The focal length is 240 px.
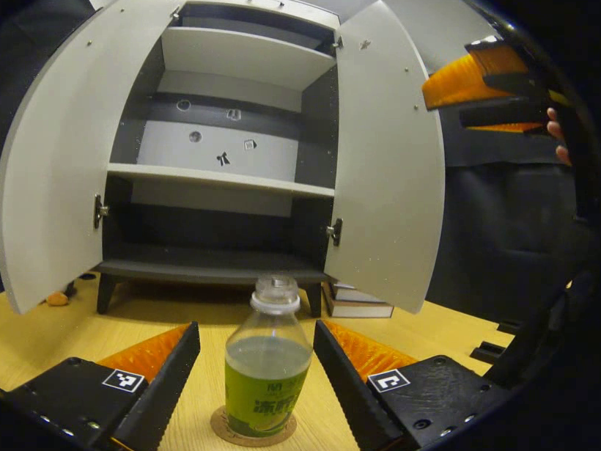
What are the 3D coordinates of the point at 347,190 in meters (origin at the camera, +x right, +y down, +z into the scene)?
(0.093, -0.077, 0.449)

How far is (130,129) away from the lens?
1.261 feet

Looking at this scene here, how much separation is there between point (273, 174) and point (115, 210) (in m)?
0.47

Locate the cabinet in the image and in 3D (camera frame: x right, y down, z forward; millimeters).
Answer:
(230,168), at (-198, -188, 634)

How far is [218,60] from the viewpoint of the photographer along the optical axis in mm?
488

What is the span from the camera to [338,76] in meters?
0.48

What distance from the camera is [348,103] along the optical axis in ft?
1.47

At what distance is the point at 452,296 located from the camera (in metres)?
0.79

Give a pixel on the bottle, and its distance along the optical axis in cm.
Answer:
(267, 377), 10.9 cm

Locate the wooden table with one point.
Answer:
(10,344)

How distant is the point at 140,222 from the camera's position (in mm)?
515

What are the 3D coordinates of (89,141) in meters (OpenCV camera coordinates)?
(-0.271, -0.130, 0.194)

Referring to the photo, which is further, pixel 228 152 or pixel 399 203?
pixel 228 152

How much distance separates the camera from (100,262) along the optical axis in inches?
11.24

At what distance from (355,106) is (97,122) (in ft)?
1.54

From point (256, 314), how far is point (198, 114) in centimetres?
65.9

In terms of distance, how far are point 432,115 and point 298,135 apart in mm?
506

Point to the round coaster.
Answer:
[230, 433]

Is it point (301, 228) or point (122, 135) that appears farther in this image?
point (301, 228)

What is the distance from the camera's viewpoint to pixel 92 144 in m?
0.21

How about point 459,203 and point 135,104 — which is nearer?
point 135,104
